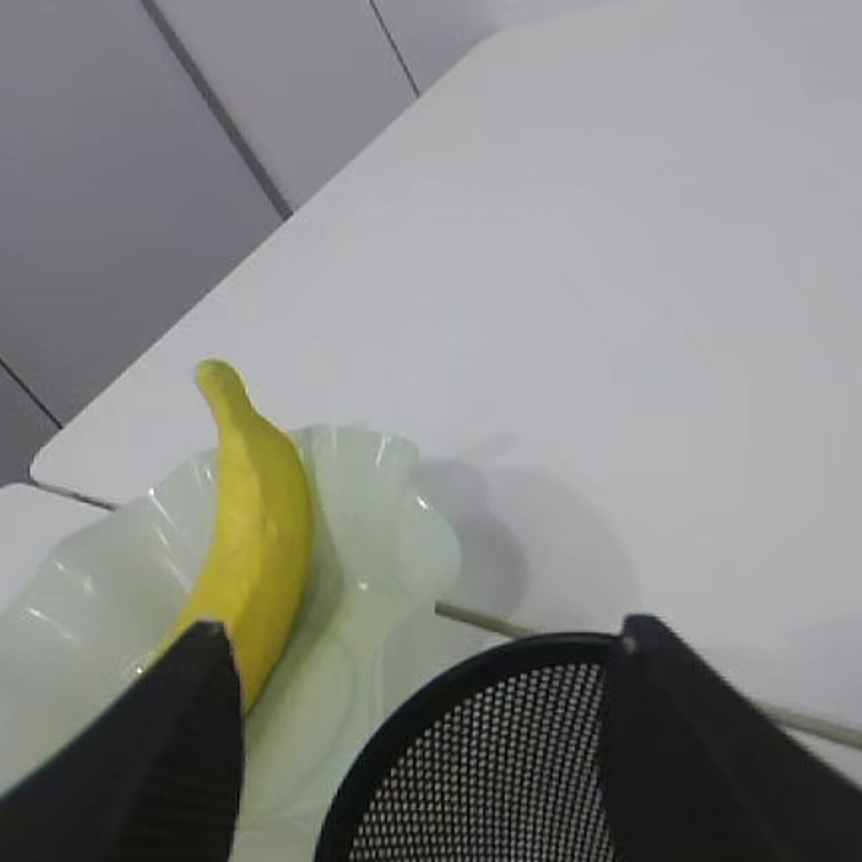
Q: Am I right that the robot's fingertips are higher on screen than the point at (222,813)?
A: Yep.
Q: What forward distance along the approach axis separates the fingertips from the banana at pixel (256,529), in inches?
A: The banana at pixel (256,529): 9.3 inches.
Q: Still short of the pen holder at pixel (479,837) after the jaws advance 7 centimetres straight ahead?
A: Nope.
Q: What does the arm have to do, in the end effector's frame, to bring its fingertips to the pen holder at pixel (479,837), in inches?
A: The gripper should go 0.6 inches right, 3.6 inches down and 2.2 inches forward.
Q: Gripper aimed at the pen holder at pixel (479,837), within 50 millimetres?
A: Nope.
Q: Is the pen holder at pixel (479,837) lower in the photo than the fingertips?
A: Yep.
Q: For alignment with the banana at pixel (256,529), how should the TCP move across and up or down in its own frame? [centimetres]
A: The alignment correction needed for the banana at pixel (256,529) in the gripper frame is 5.7 centimetres left and 11.8 centimetres down.
